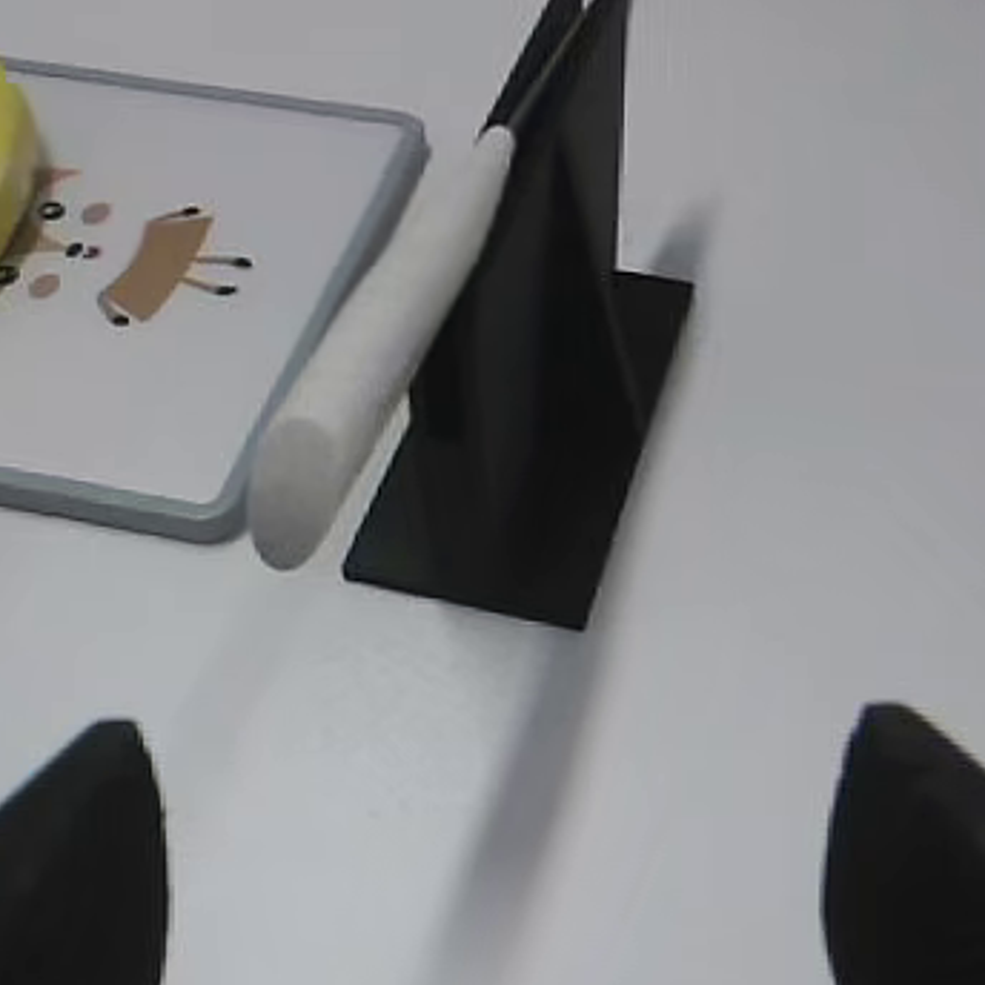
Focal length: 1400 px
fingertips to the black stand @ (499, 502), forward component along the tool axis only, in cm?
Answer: 27.4
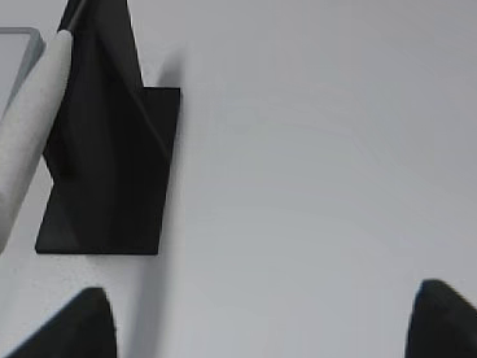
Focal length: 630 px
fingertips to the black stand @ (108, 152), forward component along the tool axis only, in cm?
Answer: 27.6
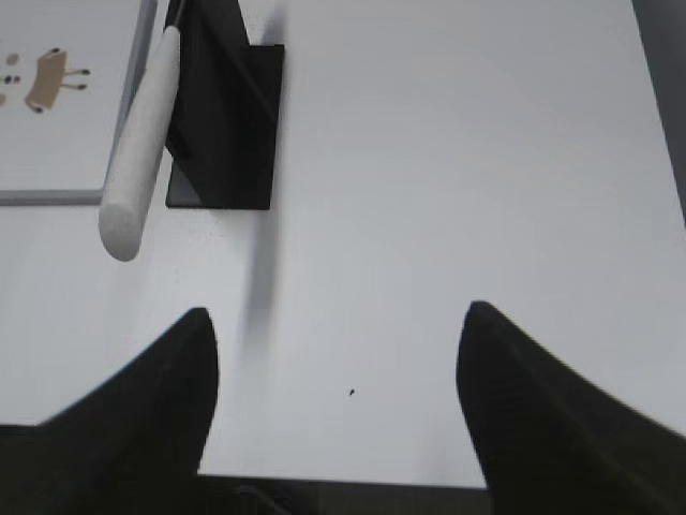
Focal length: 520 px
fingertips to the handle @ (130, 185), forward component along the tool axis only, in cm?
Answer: 13.0
